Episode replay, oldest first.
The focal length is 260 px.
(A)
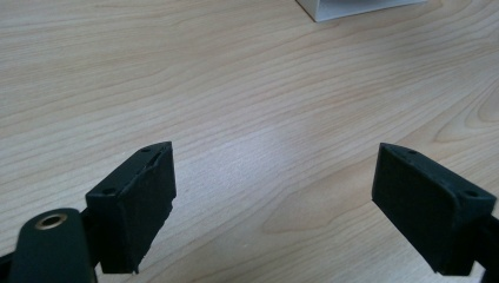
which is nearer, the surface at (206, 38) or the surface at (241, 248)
The surface at (241, 248)
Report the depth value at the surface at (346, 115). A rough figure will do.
172 millimetres
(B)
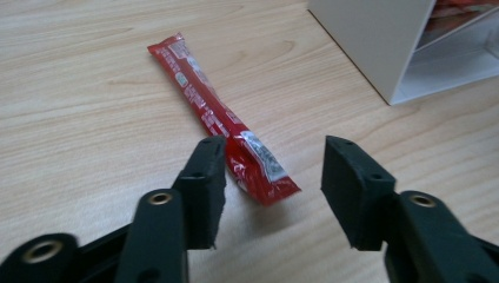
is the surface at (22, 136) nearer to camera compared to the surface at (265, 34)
Yes
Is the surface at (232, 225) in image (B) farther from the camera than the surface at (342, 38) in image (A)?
No
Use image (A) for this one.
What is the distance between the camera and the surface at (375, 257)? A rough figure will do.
124 millimetres
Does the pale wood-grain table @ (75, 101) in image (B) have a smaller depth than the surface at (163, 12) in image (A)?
Yes
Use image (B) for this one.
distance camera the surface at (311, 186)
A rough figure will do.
139 millimetres
